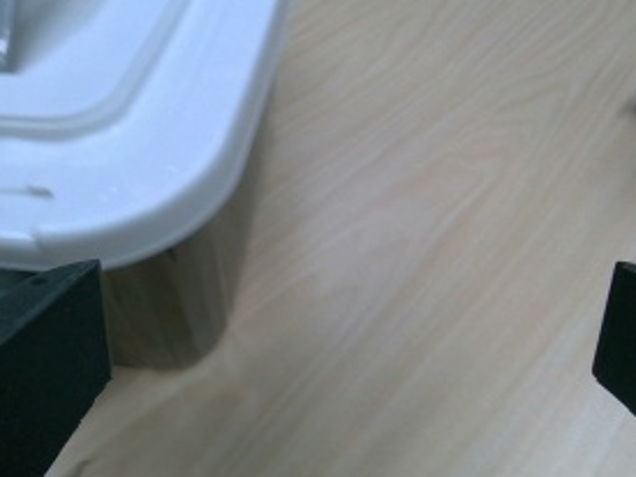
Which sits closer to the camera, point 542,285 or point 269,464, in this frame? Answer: Point 269,464
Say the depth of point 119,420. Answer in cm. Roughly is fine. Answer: 21 centimetres
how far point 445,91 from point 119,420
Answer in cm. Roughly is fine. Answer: 30 centimetres
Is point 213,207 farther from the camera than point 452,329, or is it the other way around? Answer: Point 452,329
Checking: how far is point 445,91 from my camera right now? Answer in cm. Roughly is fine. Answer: 37 centimetres
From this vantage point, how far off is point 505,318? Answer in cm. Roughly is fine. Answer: 25 centimetres
